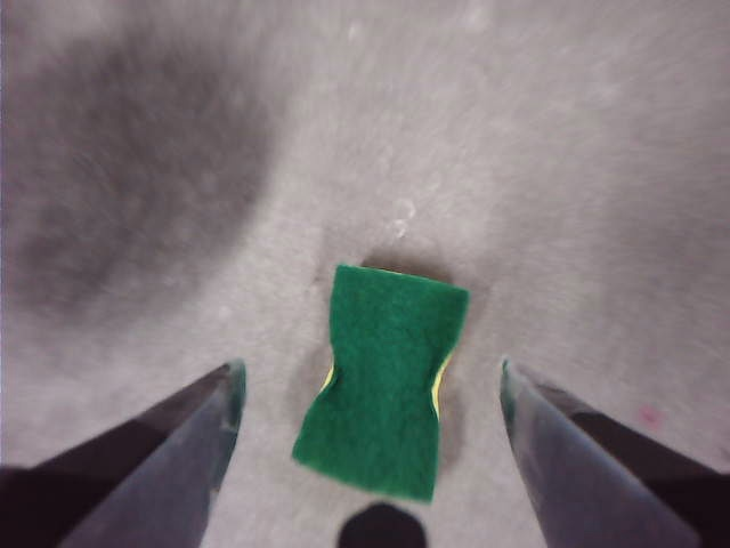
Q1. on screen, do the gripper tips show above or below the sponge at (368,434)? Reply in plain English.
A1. In the picture, the gripper tips are above the sponge at (368,434).

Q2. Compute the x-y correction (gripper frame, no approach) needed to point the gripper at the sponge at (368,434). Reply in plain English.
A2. Slide 0.2 centimeters to the left and 8.4 centimeters down.

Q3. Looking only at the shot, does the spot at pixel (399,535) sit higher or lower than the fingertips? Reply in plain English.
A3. The spot at pixel (399,535) is lower in the shot.

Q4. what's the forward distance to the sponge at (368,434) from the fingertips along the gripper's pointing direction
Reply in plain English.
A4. About 8.0 centimeters, forward only.

